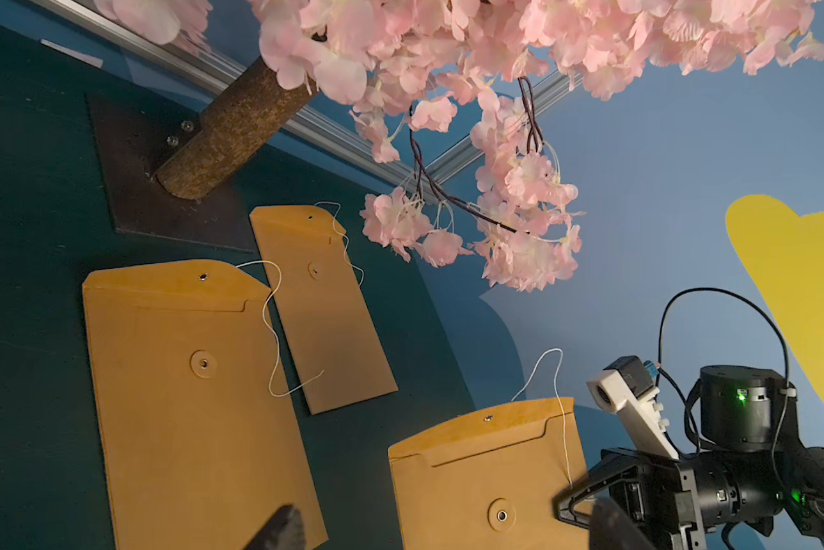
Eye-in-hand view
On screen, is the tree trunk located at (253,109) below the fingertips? no
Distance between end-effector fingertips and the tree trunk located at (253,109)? 367 millimeters
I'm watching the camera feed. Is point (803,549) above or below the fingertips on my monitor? below
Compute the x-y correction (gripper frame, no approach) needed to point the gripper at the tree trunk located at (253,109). 168 millimeters to the left / 32 millimeters up
